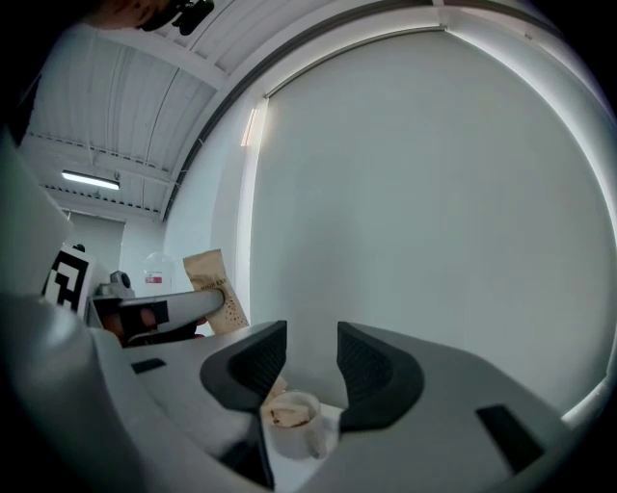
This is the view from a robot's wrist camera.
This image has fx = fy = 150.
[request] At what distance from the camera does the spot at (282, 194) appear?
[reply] 54.5 cm
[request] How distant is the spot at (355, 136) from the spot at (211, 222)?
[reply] 63.5 cm
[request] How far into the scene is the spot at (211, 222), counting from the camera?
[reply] 53.2 cm
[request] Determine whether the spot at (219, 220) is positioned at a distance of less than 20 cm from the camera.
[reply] nope
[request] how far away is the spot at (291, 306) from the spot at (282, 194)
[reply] 41.4 cm
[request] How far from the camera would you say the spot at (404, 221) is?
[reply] 30.9 cm
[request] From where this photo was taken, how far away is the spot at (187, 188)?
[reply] 126.9 cm
